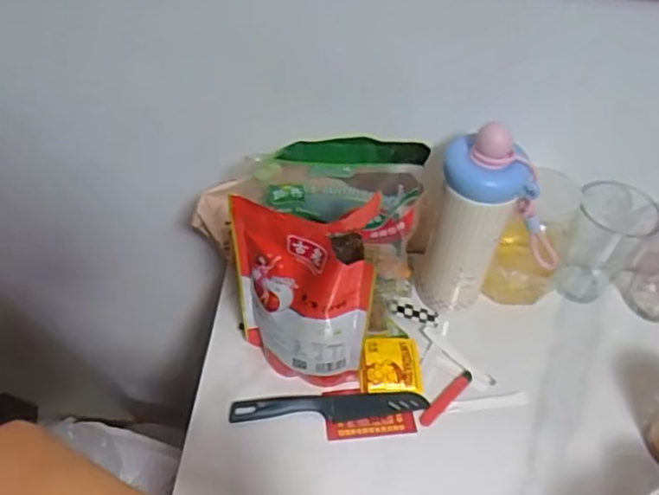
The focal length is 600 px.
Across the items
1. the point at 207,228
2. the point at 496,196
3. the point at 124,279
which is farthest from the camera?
the point at 124,279

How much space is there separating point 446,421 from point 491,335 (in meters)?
0.12

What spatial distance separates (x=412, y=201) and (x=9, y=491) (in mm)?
445

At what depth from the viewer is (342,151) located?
0.59 m

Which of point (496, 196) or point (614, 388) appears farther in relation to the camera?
point (614, 388)

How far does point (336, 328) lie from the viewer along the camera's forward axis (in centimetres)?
54.5

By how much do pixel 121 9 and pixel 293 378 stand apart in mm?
406

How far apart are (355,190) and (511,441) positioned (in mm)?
294

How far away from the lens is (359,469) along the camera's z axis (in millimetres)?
571

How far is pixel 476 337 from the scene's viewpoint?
675 mm

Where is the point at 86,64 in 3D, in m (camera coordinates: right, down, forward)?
(-0.268, -0.202, 0.664)

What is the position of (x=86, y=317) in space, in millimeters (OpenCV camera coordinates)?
(-356, 102, 880)

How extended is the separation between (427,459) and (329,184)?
0.29 meters

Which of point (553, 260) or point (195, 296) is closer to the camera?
point (553, 260)

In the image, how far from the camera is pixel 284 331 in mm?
573

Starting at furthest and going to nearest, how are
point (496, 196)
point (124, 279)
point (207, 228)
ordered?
point (124, 279)
point (207, 228)
point (496, 196)

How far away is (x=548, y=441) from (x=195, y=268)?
1.577 feet

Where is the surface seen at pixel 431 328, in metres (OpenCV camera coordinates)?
(0.114, 0.090, 0.669)

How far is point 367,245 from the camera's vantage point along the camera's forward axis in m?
0.62

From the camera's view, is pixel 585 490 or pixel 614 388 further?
pixel 614 388

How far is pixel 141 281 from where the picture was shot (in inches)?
32.89

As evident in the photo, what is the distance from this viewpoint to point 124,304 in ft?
2.82

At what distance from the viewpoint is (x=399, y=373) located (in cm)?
63.1
